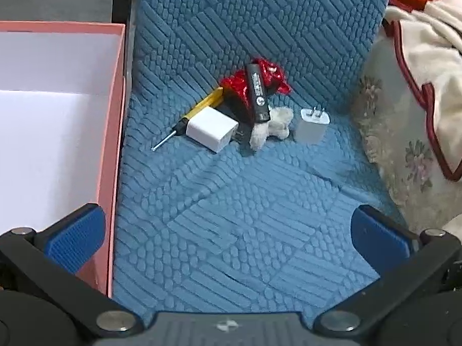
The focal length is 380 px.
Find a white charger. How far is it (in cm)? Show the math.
Location: (313, 120)
Opposite edges: (307, 143), (316, 109)
Span in pixels = sqrt((316 - 307)**2 + (143 - 109)**2) = 35 px
Real span ~ 5.4 cm
Distance = focal length * real span / span in pixels = 380 * 5.4 / 35 = 58.6 cm
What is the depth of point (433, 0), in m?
0.59
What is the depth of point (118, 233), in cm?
39.1
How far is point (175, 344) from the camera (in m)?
0.06
